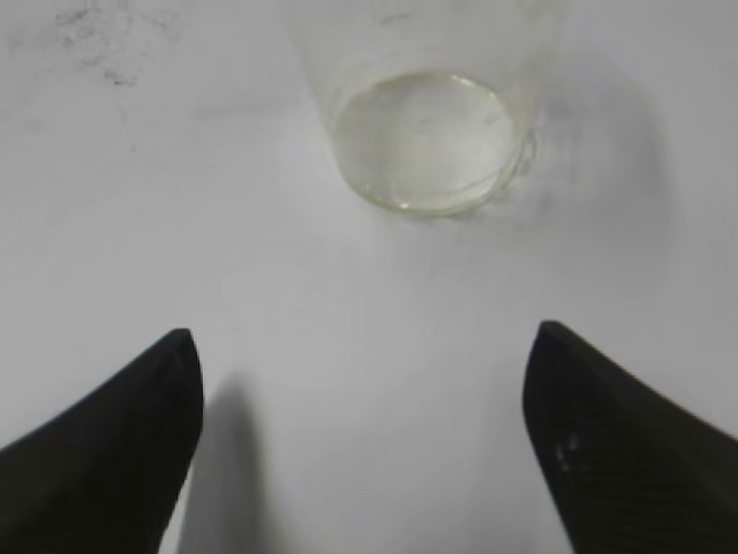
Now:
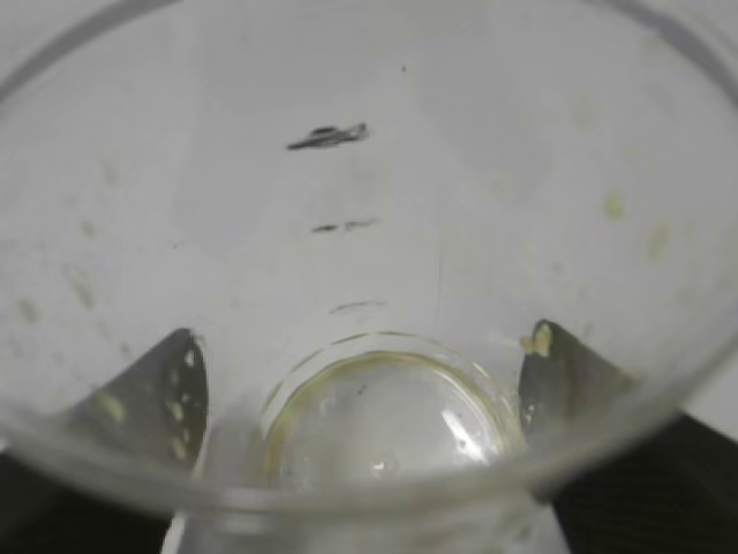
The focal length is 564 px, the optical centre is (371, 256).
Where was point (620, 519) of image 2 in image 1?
on the gripper
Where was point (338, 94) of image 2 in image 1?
out of view
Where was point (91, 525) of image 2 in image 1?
on the gripper
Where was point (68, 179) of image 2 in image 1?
out of view
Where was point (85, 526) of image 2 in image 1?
on the gripper
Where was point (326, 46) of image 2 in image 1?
out of view
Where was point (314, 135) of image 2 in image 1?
out of view
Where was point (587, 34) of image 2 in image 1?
out of view
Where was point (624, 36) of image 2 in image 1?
out of view
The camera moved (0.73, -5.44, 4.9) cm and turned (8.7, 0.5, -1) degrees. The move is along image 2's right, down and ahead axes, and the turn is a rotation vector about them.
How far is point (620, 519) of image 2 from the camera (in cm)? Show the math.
In image 1: it moves with the camera, so can't triangulate
Depth ≈ 8.4 cm
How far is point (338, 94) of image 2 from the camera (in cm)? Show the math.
In image 1: out of view, so can't triangulate
Depth ≈ 20.9 cm
